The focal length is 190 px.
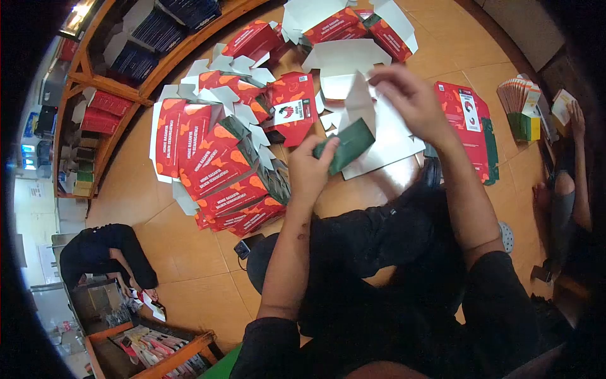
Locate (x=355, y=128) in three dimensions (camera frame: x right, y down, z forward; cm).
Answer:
(8.1, -11.1, 32.5)

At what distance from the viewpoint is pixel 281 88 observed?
54.4 centimetres

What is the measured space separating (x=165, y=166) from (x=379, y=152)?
569 millimetres

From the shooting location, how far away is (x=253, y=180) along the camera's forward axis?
0.39 m

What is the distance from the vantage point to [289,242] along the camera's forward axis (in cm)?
33.3

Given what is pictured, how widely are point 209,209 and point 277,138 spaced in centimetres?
30.8

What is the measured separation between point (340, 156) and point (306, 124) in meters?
0.22

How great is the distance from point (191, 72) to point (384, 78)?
1.871ft

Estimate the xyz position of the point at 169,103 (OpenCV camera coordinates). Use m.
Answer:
(-0.287, -0.181, 0.290)

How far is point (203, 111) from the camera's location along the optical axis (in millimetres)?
320

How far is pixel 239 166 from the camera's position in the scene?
1.227 feet

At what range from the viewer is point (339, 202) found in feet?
1.94

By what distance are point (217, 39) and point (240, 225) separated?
3.640 feet

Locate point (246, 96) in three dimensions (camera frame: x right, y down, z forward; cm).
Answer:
(-15.5, -23.3, 41.9)

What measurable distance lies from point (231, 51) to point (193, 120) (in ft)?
1.07

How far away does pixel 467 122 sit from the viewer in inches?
18.61

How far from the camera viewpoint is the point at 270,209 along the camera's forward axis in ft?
1.55

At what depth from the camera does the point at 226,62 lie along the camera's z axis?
0.45 meters
